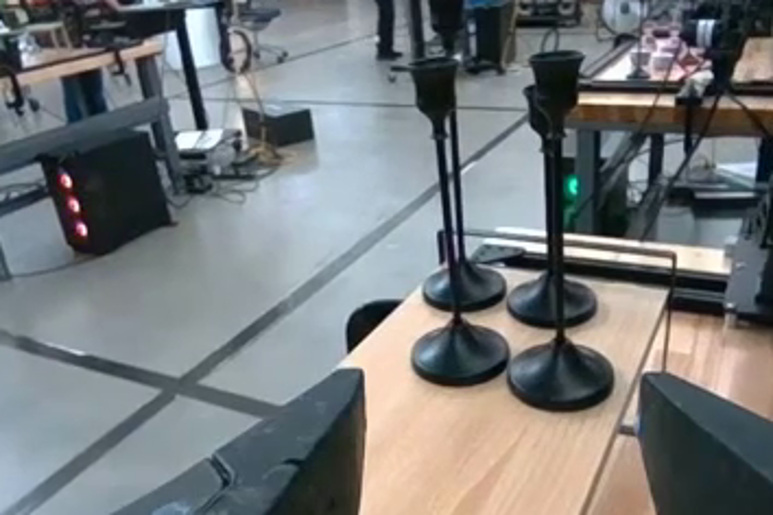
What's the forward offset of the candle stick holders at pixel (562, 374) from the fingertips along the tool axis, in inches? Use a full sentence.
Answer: Along the tool axis, the candle stick holders at pixel (562, 374) sits beyond the tool tip by 12.3 inches.
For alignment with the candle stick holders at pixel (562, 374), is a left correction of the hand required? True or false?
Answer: False
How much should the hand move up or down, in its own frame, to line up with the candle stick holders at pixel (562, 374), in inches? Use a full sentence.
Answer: In the gripper's own frame, the vertical correction needed to align with the candle stick holders at pixel (562, 374) is 5.8 inches down.
